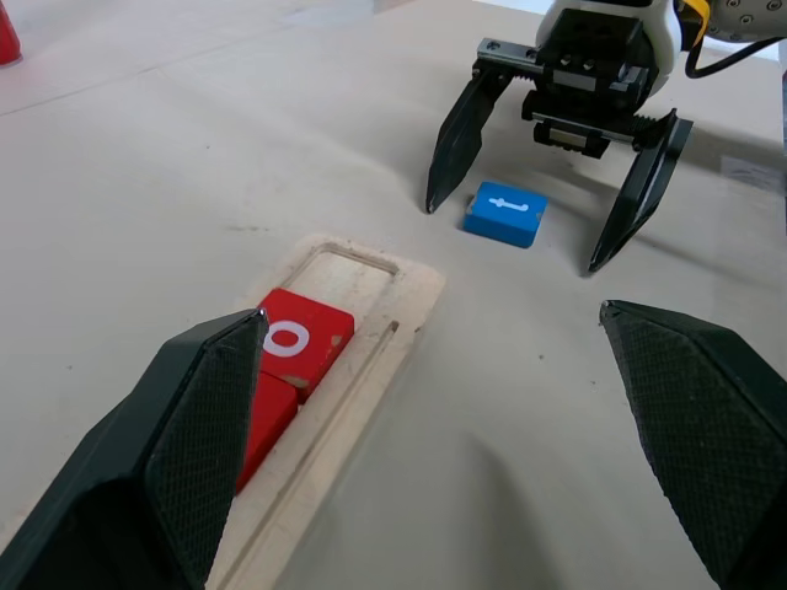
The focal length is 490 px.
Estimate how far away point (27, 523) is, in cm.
5.3
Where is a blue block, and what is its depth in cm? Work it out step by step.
Location: (504, 214)
Edge pixels: (471, 203), (539, 223)
Size in the image = √((539 − 471)² + (223 − 203)²) = 71 px
Real size ≈ 3.1 cm
Distance from the camera = focal length × real size ÷ size in the image = 490 × 3.1 ÷ 71 = 21.4 cm
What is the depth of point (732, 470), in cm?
6.5
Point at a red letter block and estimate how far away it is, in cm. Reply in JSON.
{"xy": [310, 332], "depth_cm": 15.6}
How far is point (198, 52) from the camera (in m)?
0.360
